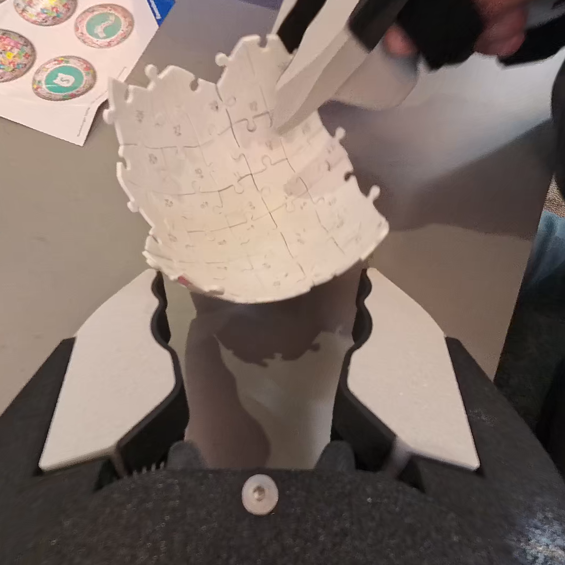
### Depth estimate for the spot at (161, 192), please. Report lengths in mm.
148

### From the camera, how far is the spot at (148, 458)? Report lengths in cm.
6.4

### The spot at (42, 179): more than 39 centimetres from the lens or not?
no

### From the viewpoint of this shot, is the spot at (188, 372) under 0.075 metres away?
no

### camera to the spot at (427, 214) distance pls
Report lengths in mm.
204

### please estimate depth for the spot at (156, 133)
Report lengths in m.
0.145

